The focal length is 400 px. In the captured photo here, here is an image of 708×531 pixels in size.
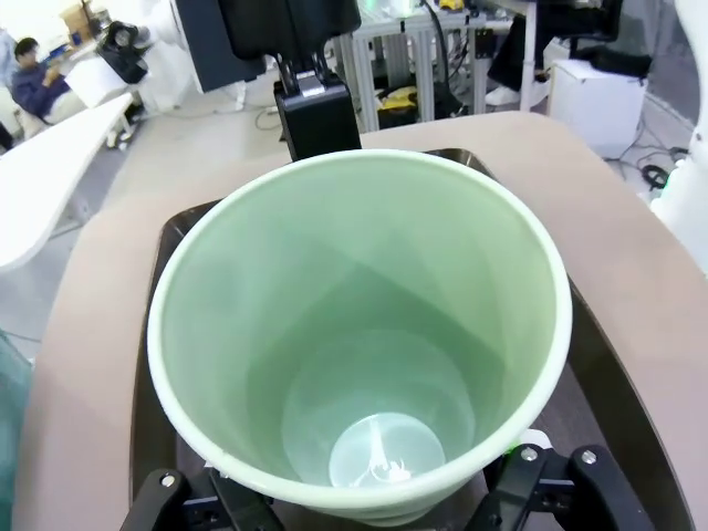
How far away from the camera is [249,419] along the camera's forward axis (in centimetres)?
11.3

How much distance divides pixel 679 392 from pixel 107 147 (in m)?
3.600

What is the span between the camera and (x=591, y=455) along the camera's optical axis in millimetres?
83

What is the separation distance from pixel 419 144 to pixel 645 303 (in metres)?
0.278

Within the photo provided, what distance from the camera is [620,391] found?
0.187 meters

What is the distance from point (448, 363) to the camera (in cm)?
13.9

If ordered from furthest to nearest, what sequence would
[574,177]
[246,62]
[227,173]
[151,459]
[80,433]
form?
1. [227,173]
2. [574,177]
3. [80,433]
4. [151,459]
5. [246,62]

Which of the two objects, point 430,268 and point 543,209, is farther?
point 543,209

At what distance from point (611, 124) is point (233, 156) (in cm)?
209.4

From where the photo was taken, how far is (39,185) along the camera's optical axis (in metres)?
0.575

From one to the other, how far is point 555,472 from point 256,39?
0.200 metres

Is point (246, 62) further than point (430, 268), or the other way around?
point (246, 62)

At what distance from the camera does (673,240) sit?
0.281m

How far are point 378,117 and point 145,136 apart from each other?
198.2cm

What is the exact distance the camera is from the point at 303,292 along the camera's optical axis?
0.130 m

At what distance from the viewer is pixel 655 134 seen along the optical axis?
192.0 cm

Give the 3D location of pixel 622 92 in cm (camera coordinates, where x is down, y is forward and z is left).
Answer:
(-86.4, 149.8, -130.1)

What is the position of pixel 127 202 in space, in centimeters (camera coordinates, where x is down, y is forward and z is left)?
(-8.1, 42.3, 26.8)

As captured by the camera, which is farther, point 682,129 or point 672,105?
point 672,105

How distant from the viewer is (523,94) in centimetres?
187.1

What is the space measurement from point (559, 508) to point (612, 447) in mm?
146

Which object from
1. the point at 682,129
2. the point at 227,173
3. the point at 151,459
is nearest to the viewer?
the point at 151,459

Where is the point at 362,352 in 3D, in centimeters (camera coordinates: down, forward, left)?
(3.0, 14.9, -0.3)
